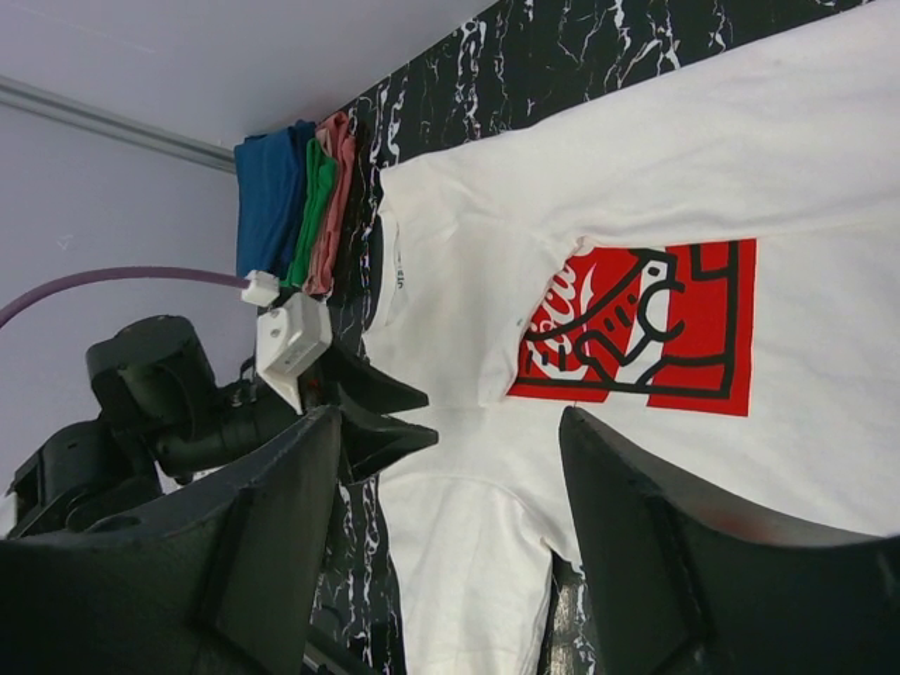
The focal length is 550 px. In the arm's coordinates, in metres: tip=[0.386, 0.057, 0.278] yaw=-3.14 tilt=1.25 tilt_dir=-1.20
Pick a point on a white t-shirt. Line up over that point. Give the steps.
White t-shirt: pixel (738, 357)
Going straight down, the gripper lands at: (781, 438)
Offset right in the image ≈ -0.018 m
Offset up in the image ≈ 0.051 m
Image right, in the arm's axes = (cos(yaw), sin(yaw)) = (cos(-3.14), sin(-3.14)) = (-1.000, -0.002)
Image up, in the arm's axes = (-sin(yaw), cos(yaw)) = (0.002, -1.000)
Move = offset right * image right + offset up * image up = -0.018 * (-1.000, -0.002) + 0.051 * (0.002, -1.000) = (0.018, -0.051) m
Target = tip + move = (0.386, 0.057) + (0.018, -0.051) = (0.404, 0.006) m
Length of the move = sqrt(0.018^2 + (-0.051)^2) = 0.054 m
Lined up already (within 0.02 m)? 0.054 >= 0.02, so no
